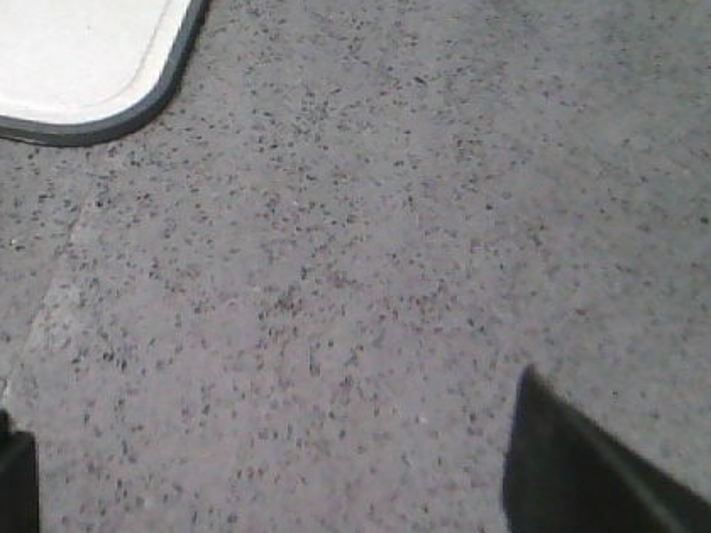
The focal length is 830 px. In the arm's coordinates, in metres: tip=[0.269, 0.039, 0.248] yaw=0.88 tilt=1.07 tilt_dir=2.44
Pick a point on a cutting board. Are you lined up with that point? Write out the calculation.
Cutting board: pixel (73, 61)
Where the gripper would land, going straight down: below the picture
Gap right in the picture ≈ -0.077 m
Gap up in the picture ≈ 0.241 m
Picture right, in the arm's axes = (cos(yaw), sin(yaw)) = (cos(0.88), sin(0.88)) = (0.637, 0.771)
Picture up, in the arm's axes = (-sin(yaw), cos(yaw)) = (-0.771, 0.637)
Move = gap right × picture right + gap up × picture up = -0.077 × (0.637, 0.771) + 0.241 × (-0.771, 0.637) = (-0.235, 0.094) m
New position = tip + move = (0.269, 0.039) + (-0.235, 0.094) = (0.034, 0.133) m
Length of the move = √((-0.235)² + 0.094²) = 0.253 m
Lined up (within 0.02 m)? 0.253 ≥ 0.02, so no
